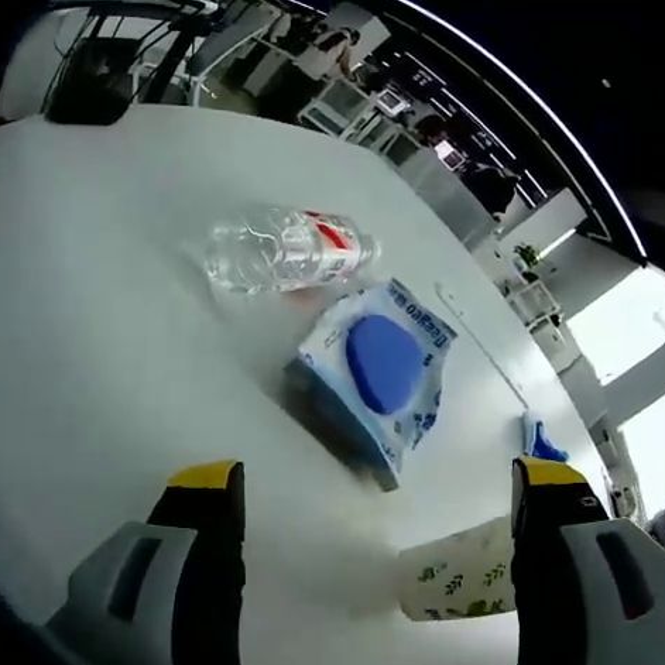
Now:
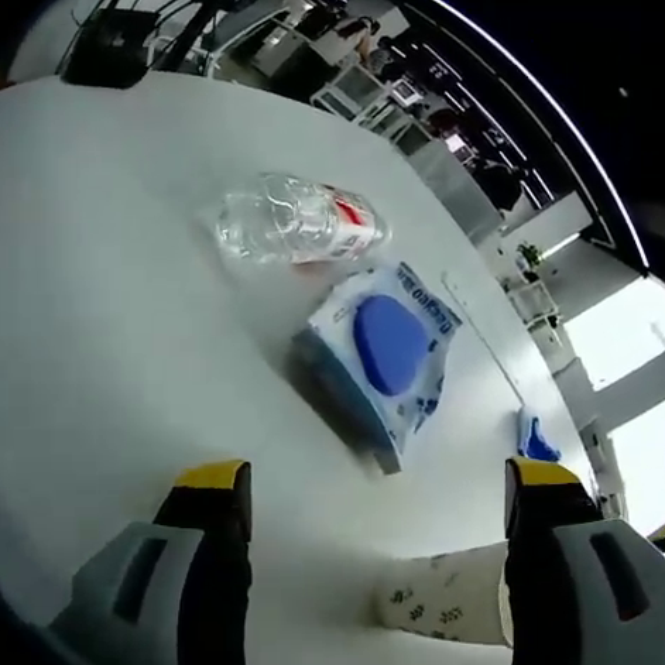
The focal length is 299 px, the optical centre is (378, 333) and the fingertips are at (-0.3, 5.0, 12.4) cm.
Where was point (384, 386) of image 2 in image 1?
[379, 405]
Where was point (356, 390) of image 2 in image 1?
[349, 414]
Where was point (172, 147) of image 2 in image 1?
[158, 183]
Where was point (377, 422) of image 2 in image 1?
[372, 444]
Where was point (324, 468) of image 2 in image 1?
[320, 487]
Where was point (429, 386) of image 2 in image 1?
[427, 400]
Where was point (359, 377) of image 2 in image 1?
[353, 399]
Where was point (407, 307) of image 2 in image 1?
[400, 324]
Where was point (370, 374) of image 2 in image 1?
[364, 395]
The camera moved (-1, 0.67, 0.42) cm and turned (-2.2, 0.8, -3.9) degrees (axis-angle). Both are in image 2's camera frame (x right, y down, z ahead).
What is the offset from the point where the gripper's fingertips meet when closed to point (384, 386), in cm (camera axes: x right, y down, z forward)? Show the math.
Match in image 1: (379, 405)
Lens distortion: small
Corrected for the turn = (379, 405) rotated by (2.2, -0.8, 3.9) degrees = (370, 393)
Shift in x = 370 - 384 = -14 px
Pixels from centre = 370 - 378 = -8 px
Depth = (focal length * move right - pixels from centre * move ahead) / shift = (299 * (-1) - (-8) * 0.42) / (-14) = (-299 - (-3.36)) / (-14) = -295.64 / (-14) = 21.1 cm
Right of the camera = (x - centre x) * depth / focal length = (384 - 378) * 21.1 / 299 = 0.4 cm
Down from the camera = (y - centre y) * depth / focal length = (386 - 333) * 21.1 / 299 = 3.7 cm
From the fingertips = (right, down, depth) - fingertips = (0.4, 3.7, 21.1) - (-0.3, 5.0, 12.4) = (0.7, -1.3, 8.7) cm
Is that point where the fingertips would close? no
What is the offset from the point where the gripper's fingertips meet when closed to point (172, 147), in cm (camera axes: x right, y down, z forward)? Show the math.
Match in image 1: (158, 183)
Lens distortion: too large to triangulate
Depth: about 16.3 cm
Right of the camera: about -16.7 cm
Down from the camera: about -15.1 cm
From the fingertips = (right, down, depth) - fingertips = (-16.7, -15.1, 16.3) - (-0.3, 5.0, 12.4) = (-16.4, -20.1, 3.9) cm
Is that point where the fingertips would close? no
